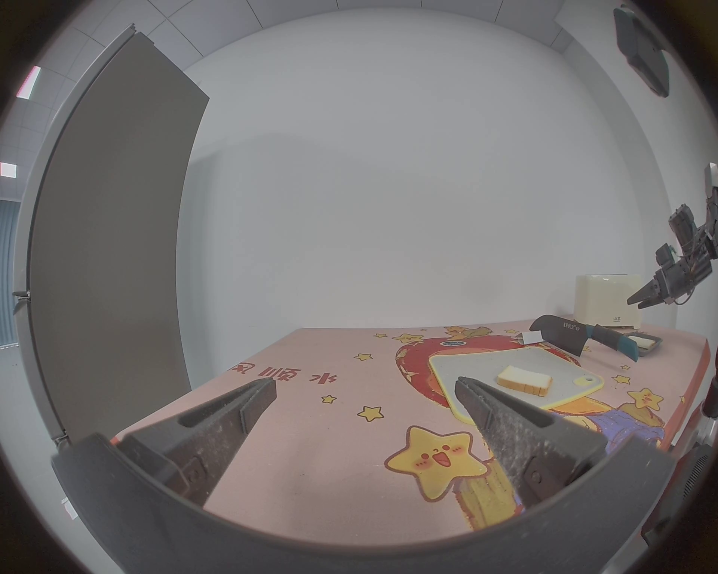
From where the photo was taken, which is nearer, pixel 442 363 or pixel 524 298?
pixel 442 363

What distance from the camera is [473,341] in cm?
43.6

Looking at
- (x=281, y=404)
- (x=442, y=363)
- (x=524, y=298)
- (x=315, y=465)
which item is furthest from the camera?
(x=524, y=298)

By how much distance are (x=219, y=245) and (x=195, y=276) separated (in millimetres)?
177

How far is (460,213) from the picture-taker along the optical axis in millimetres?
599

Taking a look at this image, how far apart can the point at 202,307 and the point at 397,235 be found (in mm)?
798

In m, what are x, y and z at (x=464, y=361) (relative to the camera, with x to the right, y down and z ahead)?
(0.187, 0.140, 0.325)

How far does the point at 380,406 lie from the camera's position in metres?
0.223

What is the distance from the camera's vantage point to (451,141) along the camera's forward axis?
1.946ft

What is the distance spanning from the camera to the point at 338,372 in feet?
1.056

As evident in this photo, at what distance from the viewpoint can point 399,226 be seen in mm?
614

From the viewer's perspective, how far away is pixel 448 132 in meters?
0.592

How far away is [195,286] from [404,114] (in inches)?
41.84

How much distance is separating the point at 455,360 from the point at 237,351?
2.395 feet

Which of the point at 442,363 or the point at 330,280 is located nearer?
the point at 442,363

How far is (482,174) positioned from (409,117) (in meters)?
0.345

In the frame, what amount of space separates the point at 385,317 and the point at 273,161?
2.273ft

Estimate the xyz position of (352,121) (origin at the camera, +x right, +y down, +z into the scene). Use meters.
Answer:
(-0.034, -0.612, 0.613)

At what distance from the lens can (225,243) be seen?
650mm

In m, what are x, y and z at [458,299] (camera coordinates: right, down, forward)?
(0.311, 0.046, 0.601)

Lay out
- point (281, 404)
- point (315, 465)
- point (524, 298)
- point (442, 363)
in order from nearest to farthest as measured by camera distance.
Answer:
point (315, 465) < point (281, 404) < point (442, 363) < point (524, 298)

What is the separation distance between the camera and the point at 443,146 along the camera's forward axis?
0.596 m
